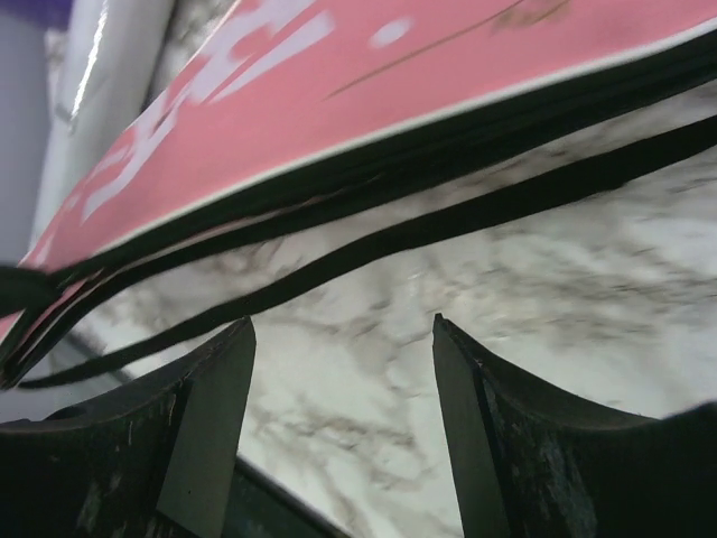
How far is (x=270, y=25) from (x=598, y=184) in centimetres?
18.3

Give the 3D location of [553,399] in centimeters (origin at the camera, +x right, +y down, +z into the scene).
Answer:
(3.5, 2.3, 8.0)

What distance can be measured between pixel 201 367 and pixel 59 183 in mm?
416

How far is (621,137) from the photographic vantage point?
0.21 metres

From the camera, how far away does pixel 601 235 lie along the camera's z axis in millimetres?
220

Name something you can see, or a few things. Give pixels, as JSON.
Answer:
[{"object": "bag", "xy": [392, 90]}]

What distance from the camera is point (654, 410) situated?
22.0 centimetres

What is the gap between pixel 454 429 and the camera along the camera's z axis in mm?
118

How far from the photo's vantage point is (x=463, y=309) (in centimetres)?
27.0

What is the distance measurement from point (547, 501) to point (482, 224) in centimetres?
20.5

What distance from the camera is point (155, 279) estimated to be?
45.9 cm

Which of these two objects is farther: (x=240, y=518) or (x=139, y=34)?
(x=240, y=518)

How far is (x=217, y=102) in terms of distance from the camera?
206mm

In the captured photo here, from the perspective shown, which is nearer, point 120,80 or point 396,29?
point 396,29

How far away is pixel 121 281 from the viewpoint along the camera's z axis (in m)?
0.21

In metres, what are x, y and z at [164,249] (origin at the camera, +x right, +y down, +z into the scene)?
(-0.082, -0.009, 0.182)

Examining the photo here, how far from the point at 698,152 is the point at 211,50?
0.25 m

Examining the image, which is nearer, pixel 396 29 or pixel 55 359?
pixel 396 29
